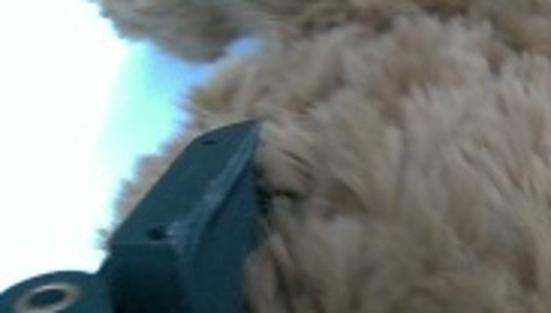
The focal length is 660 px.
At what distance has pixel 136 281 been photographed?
0.239 ft

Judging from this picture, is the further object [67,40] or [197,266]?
[67,40]

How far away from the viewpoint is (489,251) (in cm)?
8.8

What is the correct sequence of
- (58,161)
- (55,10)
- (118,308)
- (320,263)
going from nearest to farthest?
(118,308) < (320,263) < (58,161) < (55,10)

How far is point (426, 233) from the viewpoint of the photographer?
92mm

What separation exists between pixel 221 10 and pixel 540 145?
0.08m

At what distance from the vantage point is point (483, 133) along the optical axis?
3.88 inches

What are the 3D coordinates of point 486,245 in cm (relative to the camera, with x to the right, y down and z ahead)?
(3.0, 1.3, 8.9)

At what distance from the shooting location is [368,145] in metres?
0.10

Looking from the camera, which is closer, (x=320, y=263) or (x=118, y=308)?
(x=118, y=308)

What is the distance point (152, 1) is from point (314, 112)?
71mm

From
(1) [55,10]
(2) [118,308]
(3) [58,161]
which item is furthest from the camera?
(1) [55,10]

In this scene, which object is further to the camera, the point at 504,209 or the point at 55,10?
the point at 55,10

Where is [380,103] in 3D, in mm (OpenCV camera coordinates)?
(18, -9, 108)

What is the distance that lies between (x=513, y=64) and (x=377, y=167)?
3.5 centimetres

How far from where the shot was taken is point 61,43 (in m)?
0.25

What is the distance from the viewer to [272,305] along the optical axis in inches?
3.68

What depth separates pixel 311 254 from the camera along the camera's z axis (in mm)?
95

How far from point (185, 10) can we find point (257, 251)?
0.278 feet

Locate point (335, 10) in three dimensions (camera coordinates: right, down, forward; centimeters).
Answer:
(1.3, -3.0, 13.5)

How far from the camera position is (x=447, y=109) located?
104 mm

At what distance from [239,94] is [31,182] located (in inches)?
4.94

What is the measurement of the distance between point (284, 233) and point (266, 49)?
0.05m
